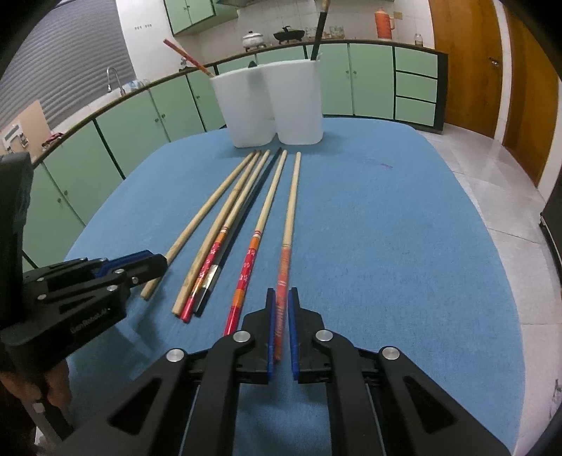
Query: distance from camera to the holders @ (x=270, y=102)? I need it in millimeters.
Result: 251 millimeters
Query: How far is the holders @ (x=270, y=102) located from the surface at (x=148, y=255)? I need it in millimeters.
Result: 242 millimeters
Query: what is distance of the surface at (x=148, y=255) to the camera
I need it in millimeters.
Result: 155 millimeters
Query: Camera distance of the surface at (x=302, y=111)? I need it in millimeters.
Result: 246 millimeters
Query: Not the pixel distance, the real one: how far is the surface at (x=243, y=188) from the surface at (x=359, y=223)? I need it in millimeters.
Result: 130 millimeters
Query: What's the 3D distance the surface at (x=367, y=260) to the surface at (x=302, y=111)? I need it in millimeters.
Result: 212 millimeters
